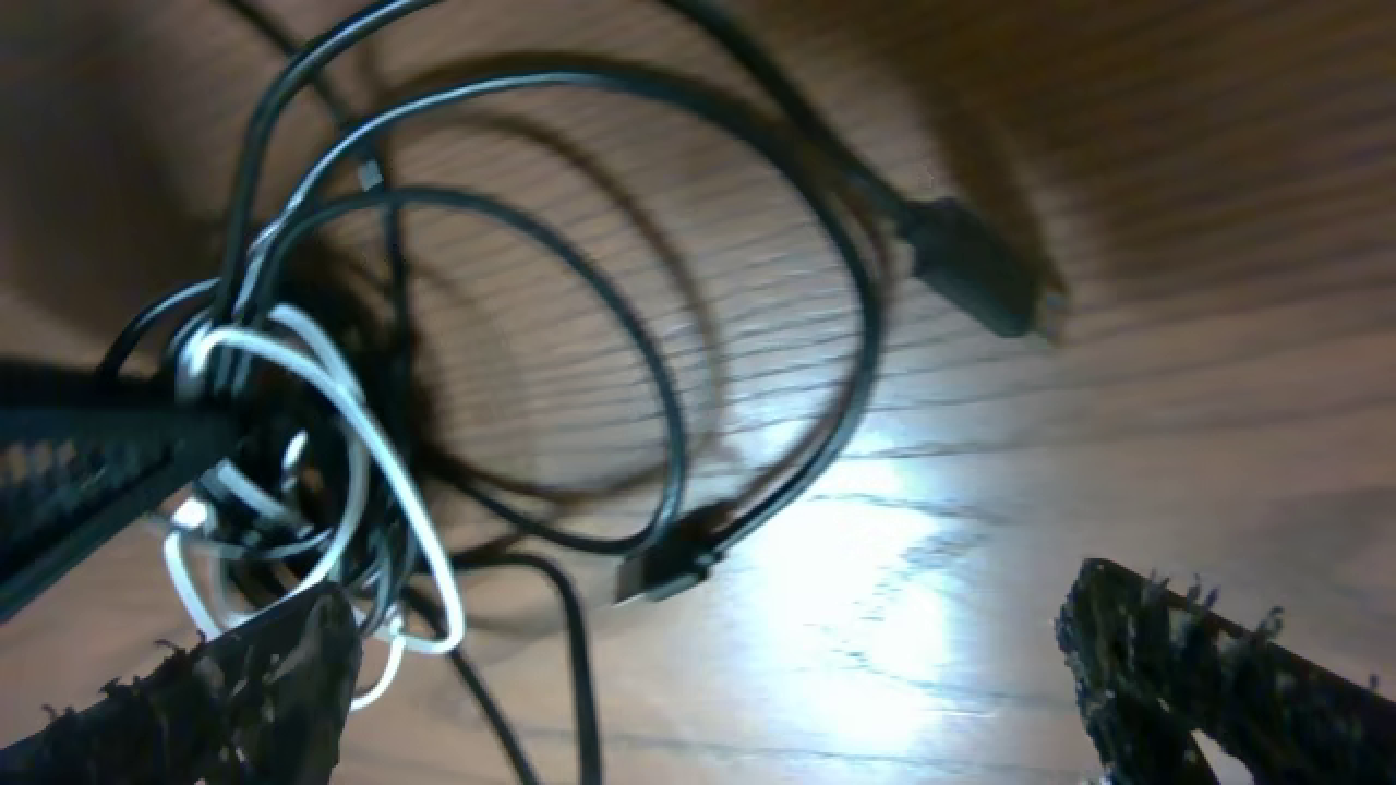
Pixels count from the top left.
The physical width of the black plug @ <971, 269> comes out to 1.5 cm.
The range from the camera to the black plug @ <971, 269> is 14.1 cm.
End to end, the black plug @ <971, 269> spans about 3.8 cm.
